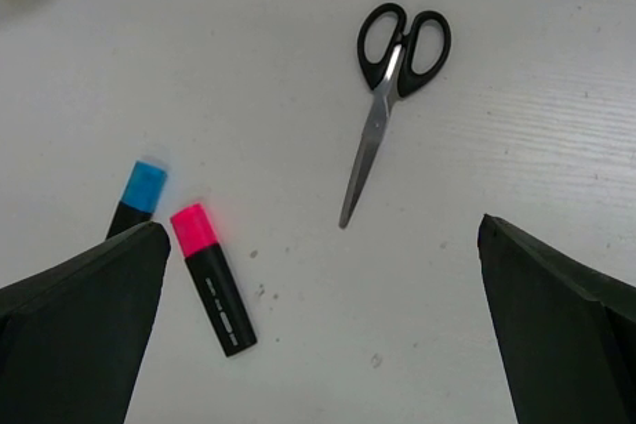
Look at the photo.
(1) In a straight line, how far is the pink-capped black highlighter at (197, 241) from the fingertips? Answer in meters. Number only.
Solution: 0.245
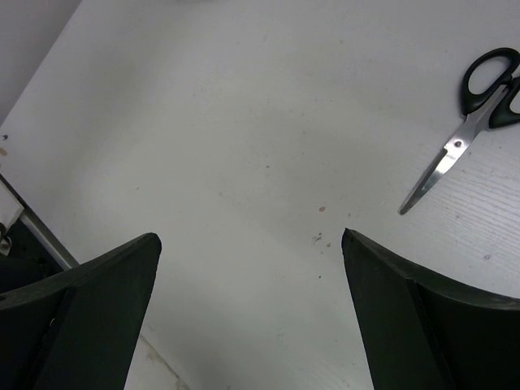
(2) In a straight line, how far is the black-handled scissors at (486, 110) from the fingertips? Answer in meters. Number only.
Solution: 0.231
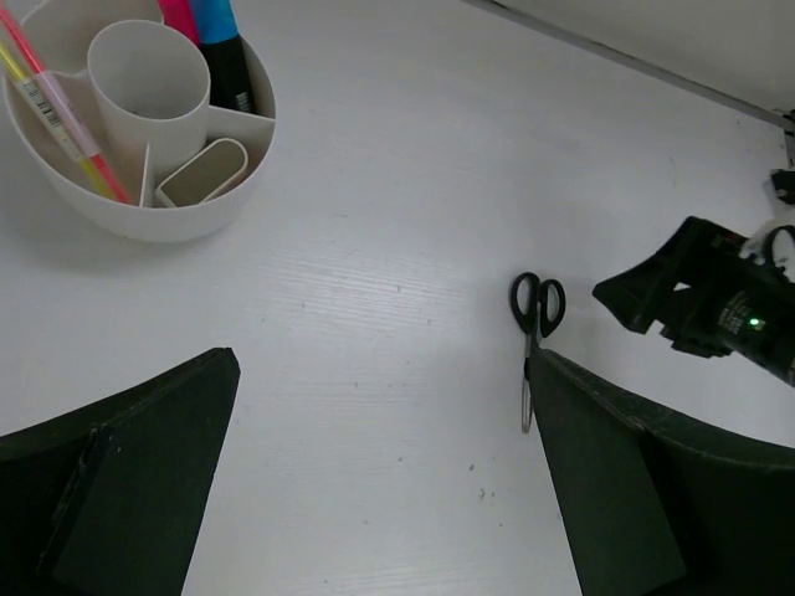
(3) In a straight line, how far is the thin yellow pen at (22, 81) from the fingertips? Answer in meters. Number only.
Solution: 0.270
